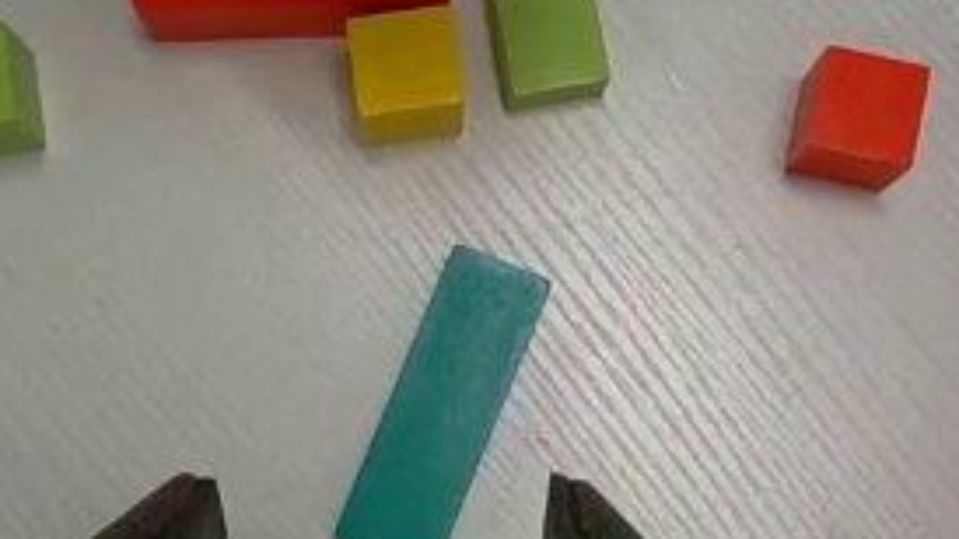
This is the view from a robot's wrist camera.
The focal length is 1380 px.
Can I get the width of the yellow wooden cube?
Options: 0.015m | 0.025m
0.025m
